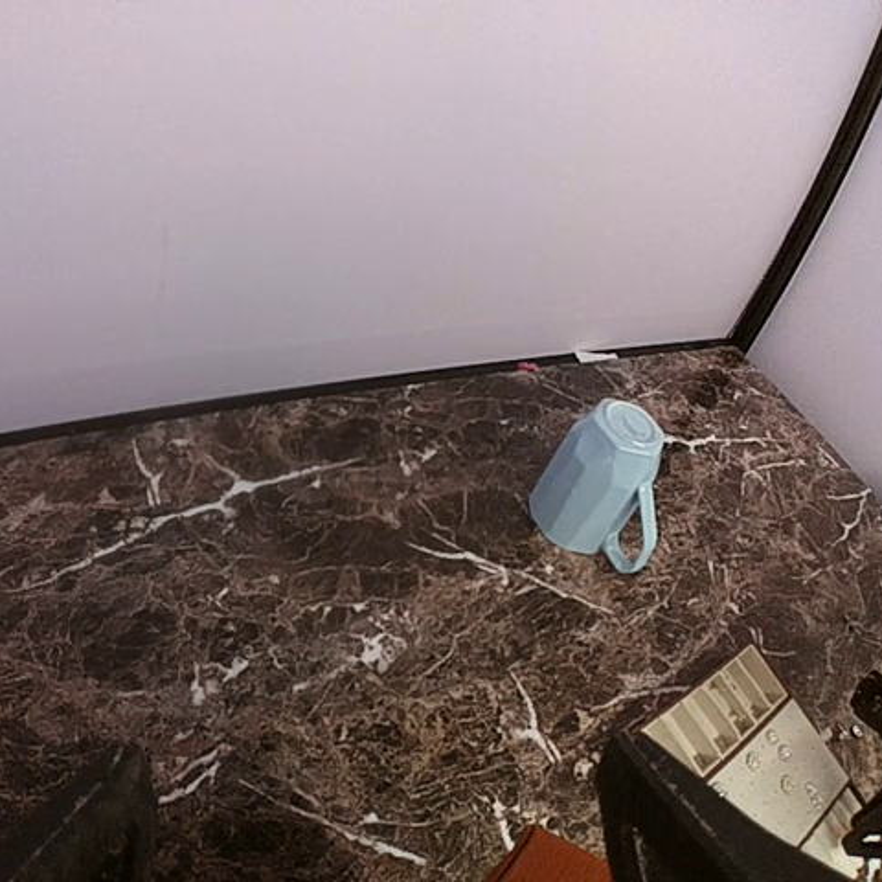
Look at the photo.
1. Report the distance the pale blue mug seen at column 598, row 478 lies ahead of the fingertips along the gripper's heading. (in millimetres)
About 331 mm
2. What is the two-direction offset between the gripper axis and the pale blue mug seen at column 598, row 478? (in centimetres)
Right 16.6 cm, down 11.5 cm
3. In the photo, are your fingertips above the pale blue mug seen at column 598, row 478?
No
